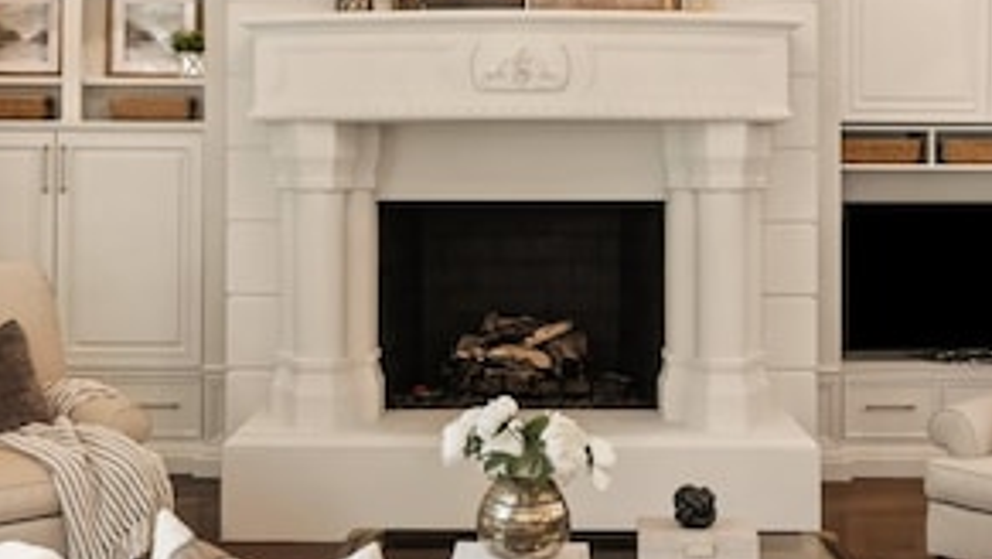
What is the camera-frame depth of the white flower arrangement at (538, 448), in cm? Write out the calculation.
Opposite edges: (439, 440), (616, 454)
True size parallel to the image plane ≈ 38.8 cm
Apparent size = √((616 − 439)² + (454 − 440)²) = 178 px
Focal length ≈ 1520 px
Distance from the camera = focal length × true size ÷ apparent size = 1520 × 38.8 ÷ 178 = 331.3 cm
